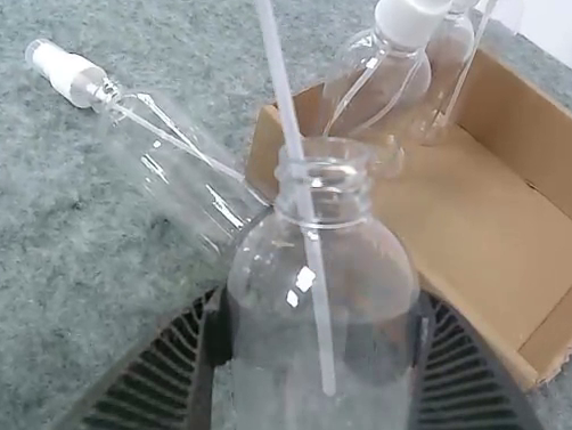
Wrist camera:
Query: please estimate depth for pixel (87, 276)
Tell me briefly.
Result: 0.226 metres from the camera.
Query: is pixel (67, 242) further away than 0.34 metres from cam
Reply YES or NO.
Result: NO
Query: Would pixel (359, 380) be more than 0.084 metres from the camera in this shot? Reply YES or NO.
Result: YES
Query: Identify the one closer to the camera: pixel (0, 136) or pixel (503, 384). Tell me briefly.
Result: Pixel (503, 384), I think.
